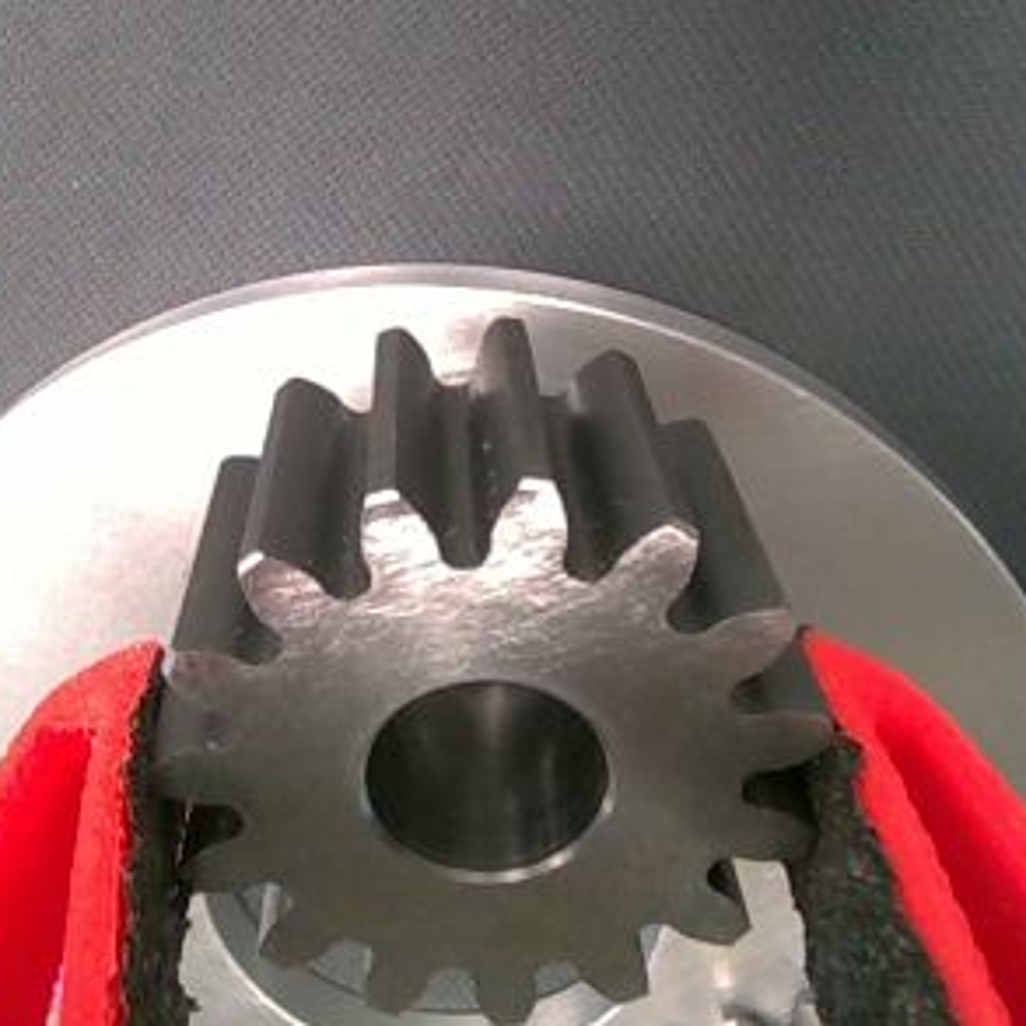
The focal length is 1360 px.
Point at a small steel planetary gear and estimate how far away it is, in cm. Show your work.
Location: (558, 544)
Edges: (181, 626), (825, 719)
Apparent size = sqrt((825 - 181)^2 + (719 - 626)^2) = 651 px
Physical size: about 3.9 cm
Depth = focal length * physical size / apparent size = 1360 * 3.9 / 651 = 8.1 cm
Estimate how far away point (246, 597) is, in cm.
7.8
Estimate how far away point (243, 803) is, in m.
0.083
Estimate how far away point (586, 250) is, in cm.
12.6
